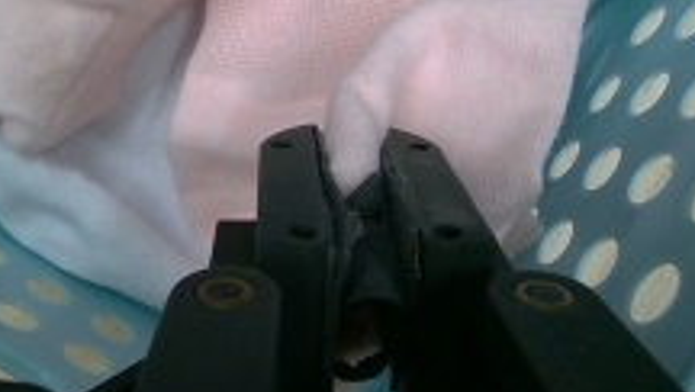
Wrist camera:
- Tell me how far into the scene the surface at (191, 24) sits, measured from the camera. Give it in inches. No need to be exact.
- 5 in
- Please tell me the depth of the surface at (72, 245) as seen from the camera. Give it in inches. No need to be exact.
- 6 in
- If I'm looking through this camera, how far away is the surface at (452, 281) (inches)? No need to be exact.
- 3 in
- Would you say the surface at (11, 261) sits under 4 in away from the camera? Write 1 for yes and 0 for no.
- 0
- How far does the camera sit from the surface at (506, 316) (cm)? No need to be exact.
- 7 cm
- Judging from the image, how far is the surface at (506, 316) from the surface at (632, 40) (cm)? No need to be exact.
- 9 cm
